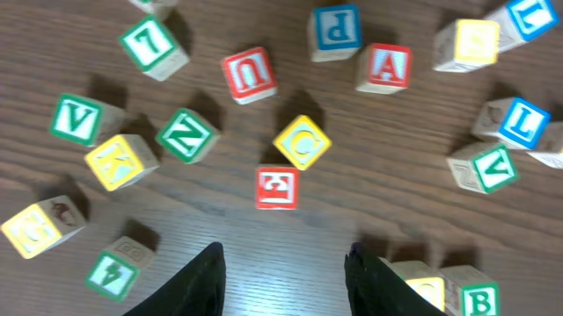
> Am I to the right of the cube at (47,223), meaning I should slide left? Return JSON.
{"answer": true}
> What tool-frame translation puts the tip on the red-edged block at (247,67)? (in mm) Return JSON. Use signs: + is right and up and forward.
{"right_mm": -24, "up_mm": 42, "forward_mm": 134}
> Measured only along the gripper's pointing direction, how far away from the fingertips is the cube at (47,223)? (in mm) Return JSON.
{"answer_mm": 86}
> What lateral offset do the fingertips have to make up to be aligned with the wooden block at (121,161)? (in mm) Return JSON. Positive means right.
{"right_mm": -111}
